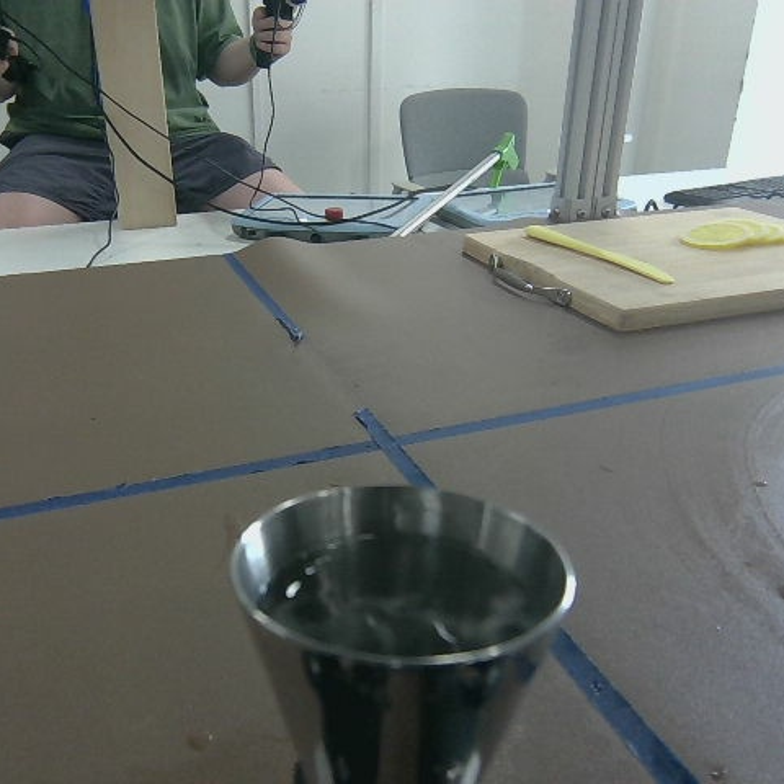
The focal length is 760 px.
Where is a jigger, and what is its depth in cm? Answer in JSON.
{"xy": [407, 608], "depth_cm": 20.7}
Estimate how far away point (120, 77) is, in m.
1.189
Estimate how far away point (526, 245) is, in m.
0.681
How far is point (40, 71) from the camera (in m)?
1.547
